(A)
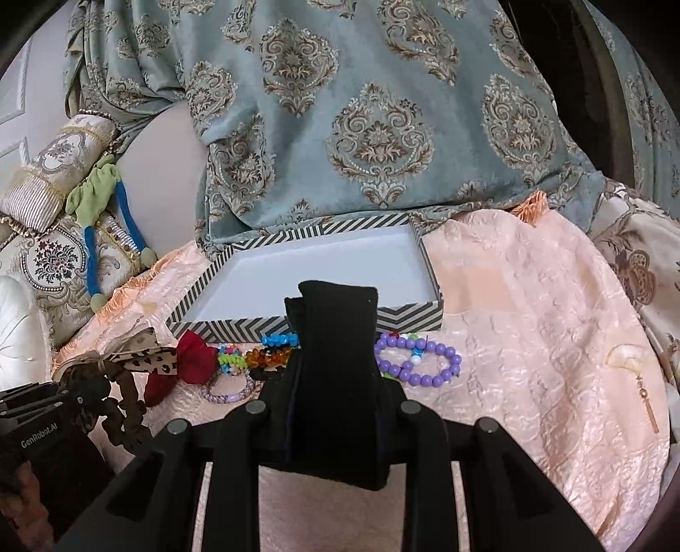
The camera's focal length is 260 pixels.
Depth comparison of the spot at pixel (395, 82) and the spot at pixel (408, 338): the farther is the spot at pixel (395, 82).
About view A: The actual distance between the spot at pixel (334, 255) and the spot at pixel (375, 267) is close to 3.3 inches.
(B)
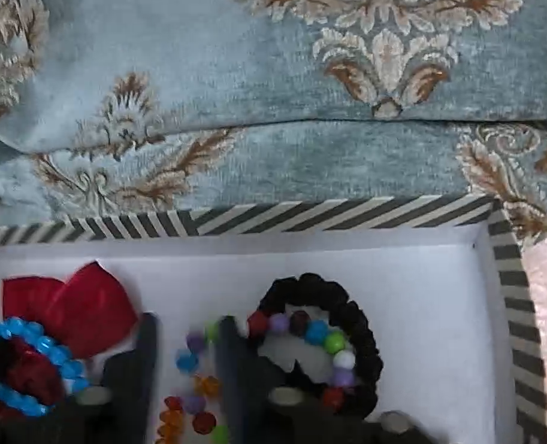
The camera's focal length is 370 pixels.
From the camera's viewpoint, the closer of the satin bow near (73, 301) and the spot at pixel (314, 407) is the spot at pixel (314, 407).
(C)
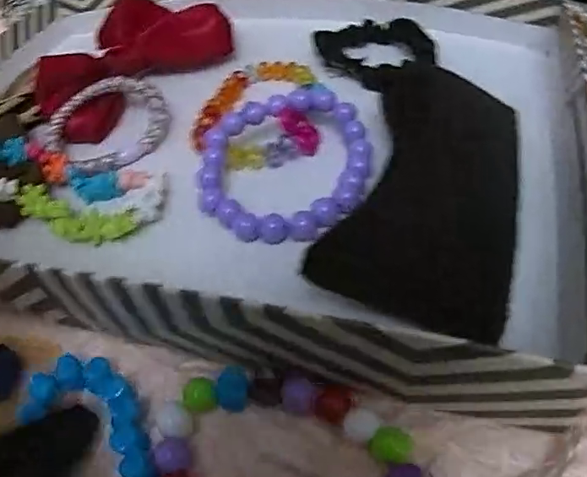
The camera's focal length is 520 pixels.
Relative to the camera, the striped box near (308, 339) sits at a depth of 4.6 inches.
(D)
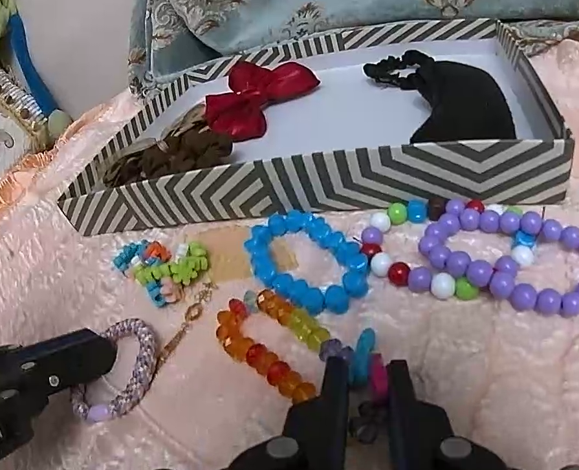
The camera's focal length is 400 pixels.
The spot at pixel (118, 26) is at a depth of 23.9 inches.
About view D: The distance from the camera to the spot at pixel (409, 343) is 5.2 inches.
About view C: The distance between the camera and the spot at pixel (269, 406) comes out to 5.2 inches.
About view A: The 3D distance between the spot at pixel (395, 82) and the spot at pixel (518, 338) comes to 19.3 inches.
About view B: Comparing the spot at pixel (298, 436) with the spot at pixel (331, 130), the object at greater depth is the spot at pixel (331, 130).
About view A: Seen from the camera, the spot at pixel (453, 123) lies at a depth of 14.7 inches.
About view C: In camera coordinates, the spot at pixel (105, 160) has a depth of 8.5 inches.
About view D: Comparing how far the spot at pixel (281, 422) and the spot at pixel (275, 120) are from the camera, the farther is the spot at pixel (275, 120).
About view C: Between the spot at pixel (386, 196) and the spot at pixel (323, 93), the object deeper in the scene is the spot at pixel (323, 93).
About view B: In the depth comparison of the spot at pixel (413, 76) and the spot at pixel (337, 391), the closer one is the spot at pixel (337, 391).
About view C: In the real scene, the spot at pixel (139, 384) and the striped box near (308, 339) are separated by 2.3 inches, point to point.
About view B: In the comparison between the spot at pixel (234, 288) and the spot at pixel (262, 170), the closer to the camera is the spot at pixel (234, 288).
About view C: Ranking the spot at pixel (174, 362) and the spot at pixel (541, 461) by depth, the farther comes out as the spot at pixel (174, 362).
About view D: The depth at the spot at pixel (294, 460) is 2.8 inches.
